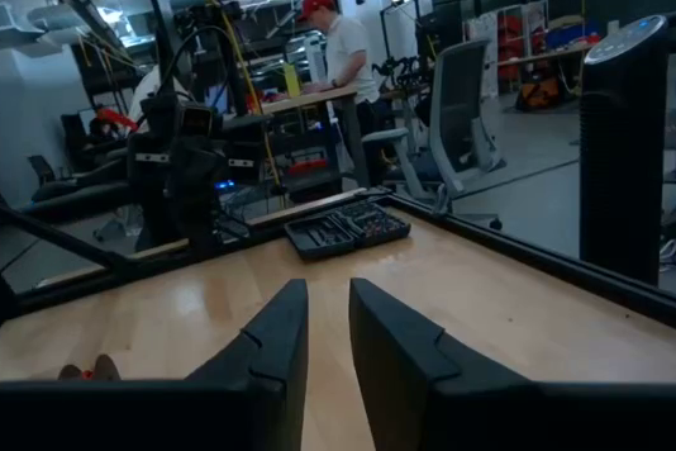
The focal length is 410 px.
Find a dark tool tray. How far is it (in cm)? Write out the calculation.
Position in the image: (356, 227)
Edges: (293, 243), (391, 216)
Size in pixels = √((391 - 293)² + (243 - 216)²) = 102 px
Physical size ≈ 16.7 cm
Distance from the camera = focal length × physical size / size in pixels = 410 × 16.7 / 102 = 67.1 cm
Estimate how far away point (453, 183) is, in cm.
202.1
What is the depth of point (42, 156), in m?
4.858
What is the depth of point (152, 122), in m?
0.626
